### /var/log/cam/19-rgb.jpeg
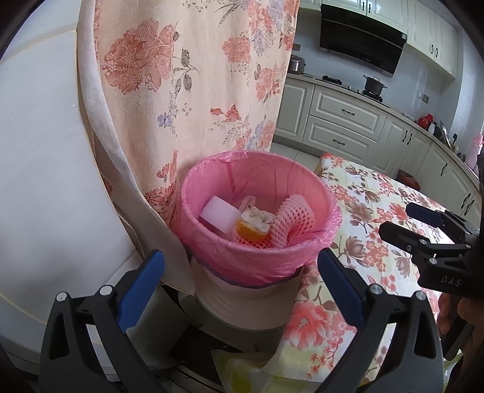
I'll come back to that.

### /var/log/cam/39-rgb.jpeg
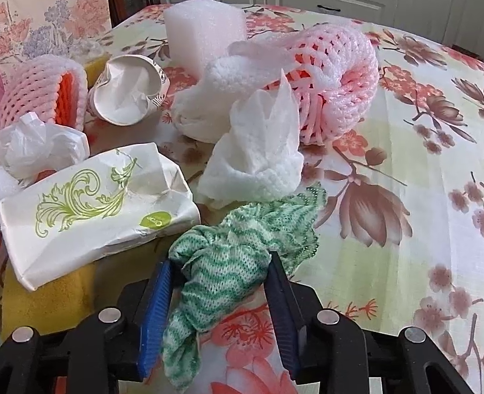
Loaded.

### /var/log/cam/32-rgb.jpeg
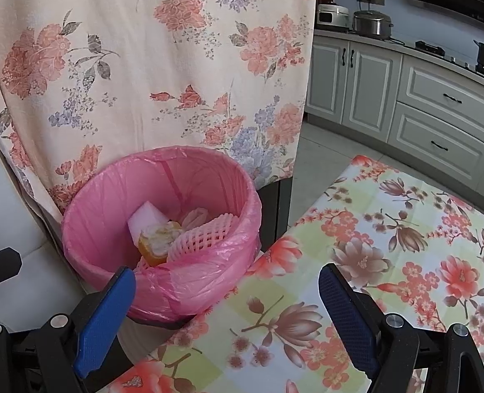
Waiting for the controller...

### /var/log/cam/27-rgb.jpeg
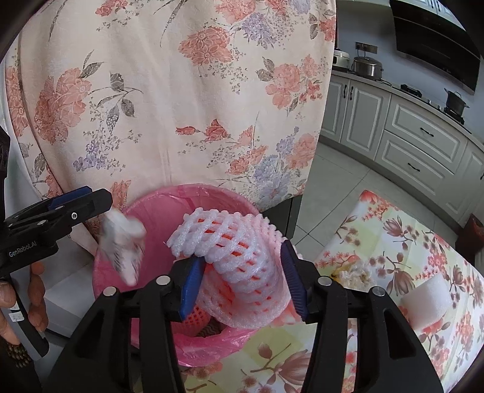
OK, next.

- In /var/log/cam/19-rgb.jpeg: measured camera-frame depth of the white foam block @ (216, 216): 0.347m
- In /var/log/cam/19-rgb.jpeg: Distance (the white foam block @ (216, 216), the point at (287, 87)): 1.683m
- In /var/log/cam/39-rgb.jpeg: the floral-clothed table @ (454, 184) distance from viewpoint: 0.175m
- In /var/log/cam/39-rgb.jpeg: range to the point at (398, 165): 0.186m
